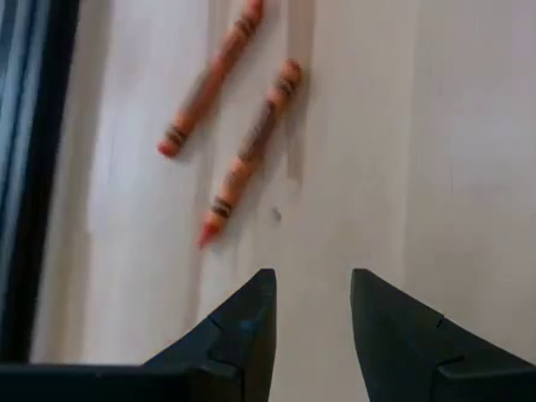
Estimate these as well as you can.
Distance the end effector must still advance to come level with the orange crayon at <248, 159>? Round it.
8 cm
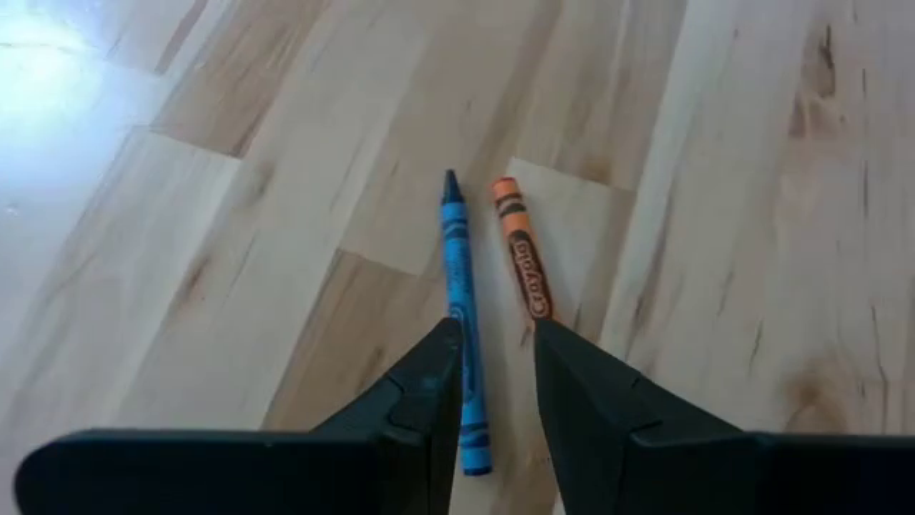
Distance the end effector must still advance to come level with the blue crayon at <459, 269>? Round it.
4 cm
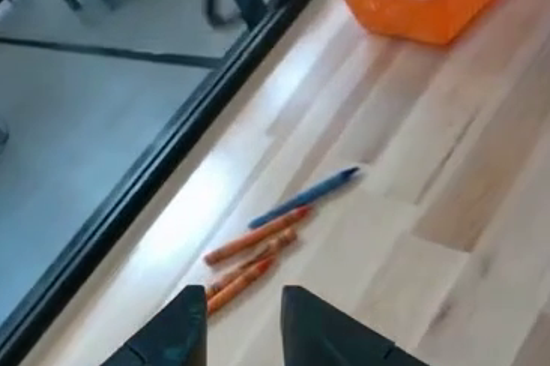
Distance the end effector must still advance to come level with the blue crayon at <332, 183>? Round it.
26 cm
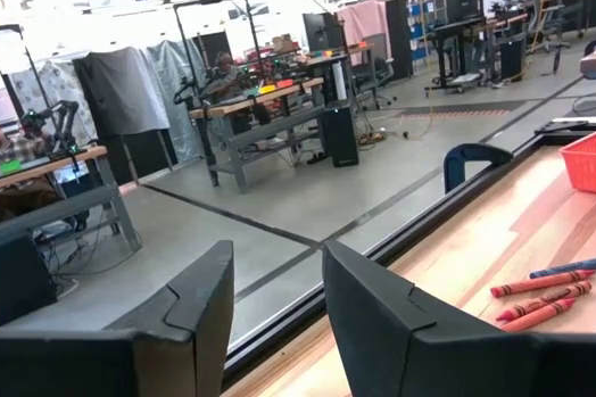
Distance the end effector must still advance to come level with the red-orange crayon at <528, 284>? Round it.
19 cm
